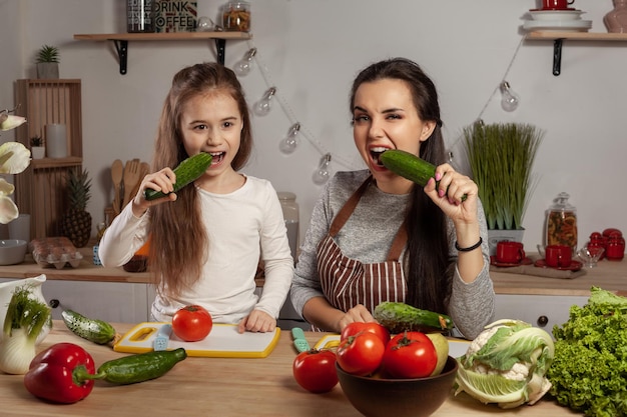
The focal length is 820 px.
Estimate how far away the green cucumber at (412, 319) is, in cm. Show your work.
Endpoints: (373, 317), (450, 318)
True size: about 13.6 cm
Size in pixels = sqrt((450 - 373)^2 + (318 - 317)^2) = 77 px
Distance = focal length * true size / size in pixels = 820 * 13.6 / 77 = 144.8 cm
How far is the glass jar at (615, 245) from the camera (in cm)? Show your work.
Endpoints: (615, 229), (615, 260)
True size: about 13.1 cm
Size in pixels = 260 - 229 = 31 px
Distance = focal length * true size / size in pixels = 820 * 13.1 / 31 = 346.5 cm
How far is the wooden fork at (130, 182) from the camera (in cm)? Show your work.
Endpoints: (132, 159), (123, 207)
True size: about 22.5 cm
Size in pixels = sqrt((132 - 123)^2 + (207 - 159)^2) = 49 px
Distance = focal length * true size / size in pixels = 820 * 22.5 / 49 = 376.5 cm
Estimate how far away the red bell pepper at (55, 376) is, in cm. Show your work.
Endpoints: (26, 373), (95, 373)
True size: about 12.4 cm
Size in pixels = 95 - 26 = 69 px
Distance = focal length * true size / size in pixels = 820 * 12.4 / 69 = 147.4 cm
